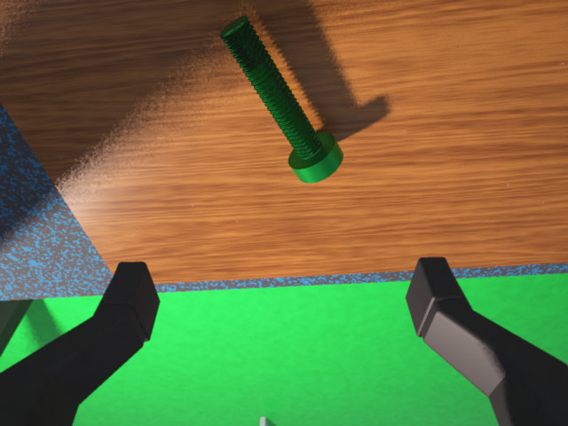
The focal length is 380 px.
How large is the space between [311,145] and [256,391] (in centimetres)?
280.5

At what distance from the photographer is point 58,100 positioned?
0.22m

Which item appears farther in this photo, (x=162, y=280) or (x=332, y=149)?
(x=162, y=280)

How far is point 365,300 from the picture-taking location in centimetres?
190.8

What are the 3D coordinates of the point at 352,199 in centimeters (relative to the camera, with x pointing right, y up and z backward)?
(4.8, 1.0, -26.6)

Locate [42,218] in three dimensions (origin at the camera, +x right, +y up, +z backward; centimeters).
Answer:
(-18.0, -0.4, -28.4)

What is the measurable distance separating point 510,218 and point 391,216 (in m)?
0.09

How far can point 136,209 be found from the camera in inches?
10.81

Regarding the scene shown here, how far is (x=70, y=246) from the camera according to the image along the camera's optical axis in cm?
30.5

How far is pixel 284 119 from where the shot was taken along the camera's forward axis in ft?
0.65

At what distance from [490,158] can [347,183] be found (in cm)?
9.0

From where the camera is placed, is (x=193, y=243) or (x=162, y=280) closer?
(x=193, y=243)

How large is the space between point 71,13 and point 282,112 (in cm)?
11.2

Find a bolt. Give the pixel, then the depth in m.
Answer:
[282,105], 0.193 m

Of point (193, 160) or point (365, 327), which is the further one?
point (365, 327)

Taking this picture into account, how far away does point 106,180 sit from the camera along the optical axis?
0.841ft

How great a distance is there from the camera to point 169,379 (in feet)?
8.41

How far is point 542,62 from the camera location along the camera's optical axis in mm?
199
